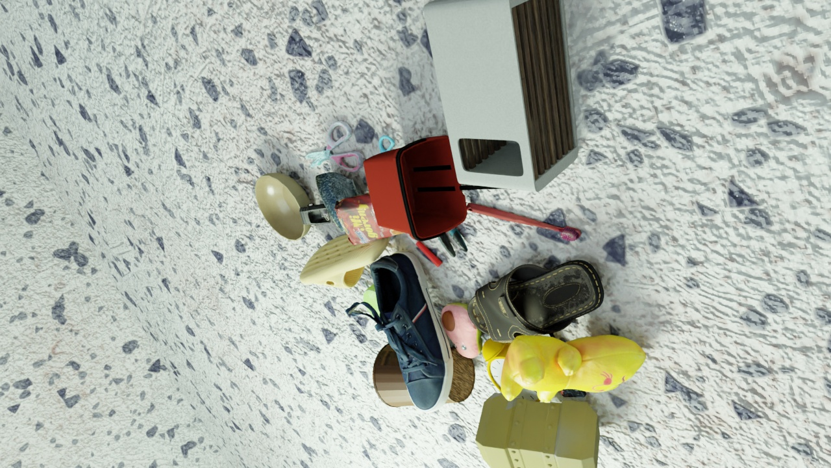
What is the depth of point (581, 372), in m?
0.834
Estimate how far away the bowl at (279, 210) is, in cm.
124.9
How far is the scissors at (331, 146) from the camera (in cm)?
110.3
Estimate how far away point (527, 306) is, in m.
0.877
